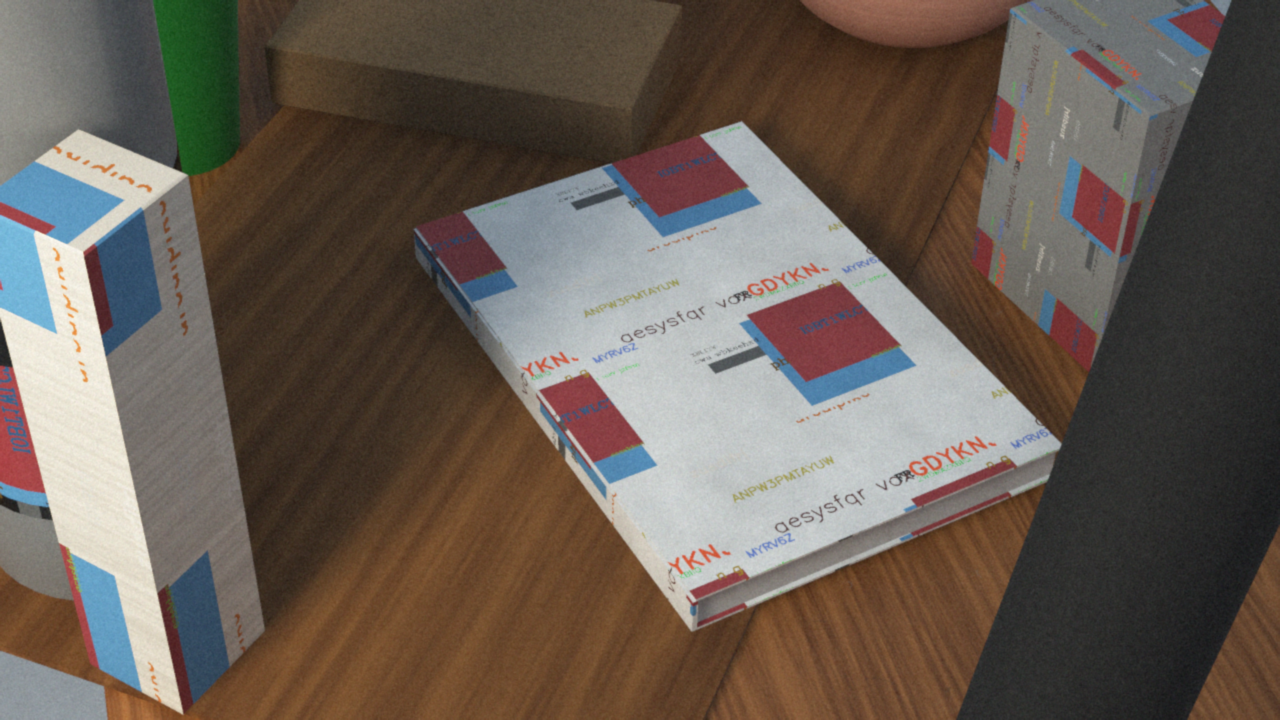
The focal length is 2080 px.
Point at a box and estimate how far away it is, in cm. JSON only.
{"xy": [129, 413], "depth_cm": 59.1}
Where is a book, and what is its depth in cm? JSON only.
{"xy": [730, 369], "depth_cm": 78.1}
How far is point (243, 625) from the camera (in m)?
0.690
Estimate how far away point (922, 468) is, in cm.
74.3
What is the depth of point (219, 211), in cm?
87.3
